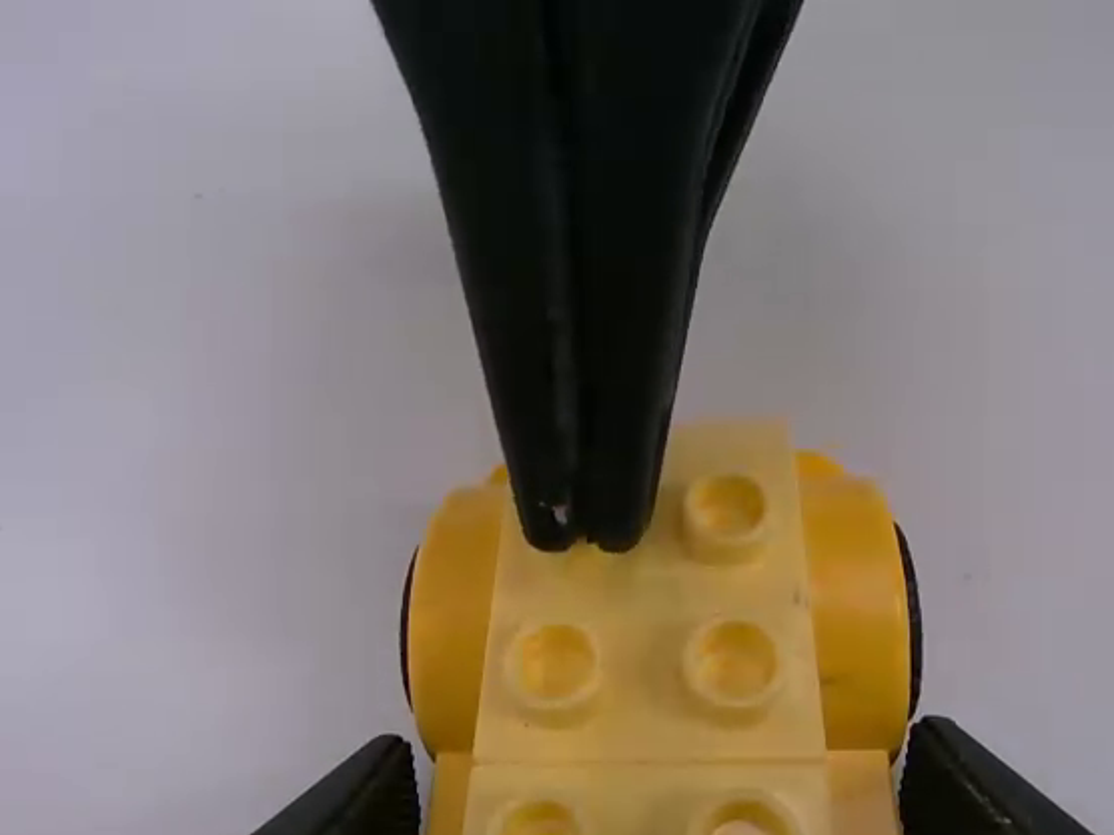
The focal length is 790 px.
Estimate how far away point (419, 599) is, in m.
0.085
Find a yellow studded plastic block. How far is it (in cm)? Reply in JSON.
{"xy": [664, 651], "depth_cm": 7.2}
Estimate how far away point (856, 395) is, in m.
0.140
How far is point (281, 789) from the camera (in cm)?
10.7
